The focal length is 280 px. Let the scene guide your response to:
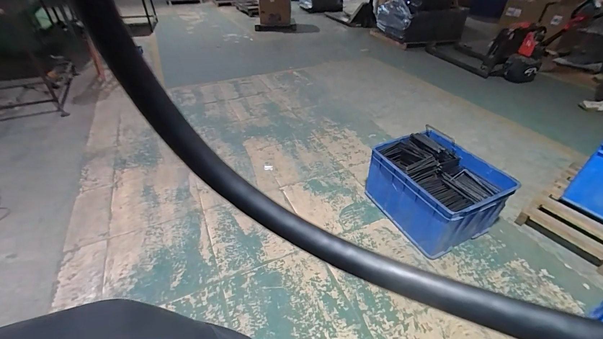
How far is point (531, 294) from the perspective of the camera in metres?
1.240

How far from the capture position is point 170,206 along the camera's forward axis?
165.1 cm

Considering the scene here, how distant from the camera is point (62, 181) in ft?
6.303

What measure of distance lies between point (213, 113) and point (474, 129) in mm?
2341

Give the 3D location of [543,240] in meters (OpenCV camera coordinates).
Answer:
(1.287, 0.377, 1.472)

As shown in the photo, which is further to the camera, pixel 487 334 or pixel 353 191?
pixel 353 191

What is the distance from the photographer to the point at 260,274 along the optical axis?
4.387 feet

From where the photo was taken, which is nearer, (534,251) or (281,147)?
(534,251)

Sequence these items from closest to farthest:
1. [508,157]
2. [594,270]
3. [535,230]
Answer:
[594,270] → [535,230] → [508,157]

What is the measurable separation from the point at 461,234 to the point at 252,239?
1066 millimetres

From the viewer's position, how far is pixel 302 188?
1796mm

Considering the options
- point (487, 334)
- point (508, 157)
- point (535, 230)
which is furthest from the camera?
point (508, 157)

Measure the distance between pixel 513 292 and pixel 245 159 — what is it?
1.696m

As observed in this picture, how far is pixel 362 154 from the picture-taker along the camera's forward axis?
2.093 m

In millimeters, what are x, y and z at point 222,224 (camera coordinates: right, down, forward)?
(-450, 311, 1569)

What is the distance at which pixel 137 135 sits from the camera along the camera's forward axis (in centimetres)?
224.9

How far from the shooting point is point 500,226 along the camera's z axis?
1540 mm

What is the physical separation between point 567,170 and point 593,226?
512mm

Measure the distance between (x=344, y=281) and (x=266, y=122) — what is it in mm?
1550

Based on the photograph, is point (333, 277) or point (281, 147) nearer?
point (333, 277)

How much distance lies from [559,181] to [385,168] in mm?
1133

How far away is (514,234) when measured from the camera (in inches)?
59.34

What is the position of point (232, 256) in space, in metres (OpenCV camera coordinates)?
(-0.352, 0.441, 1.403)
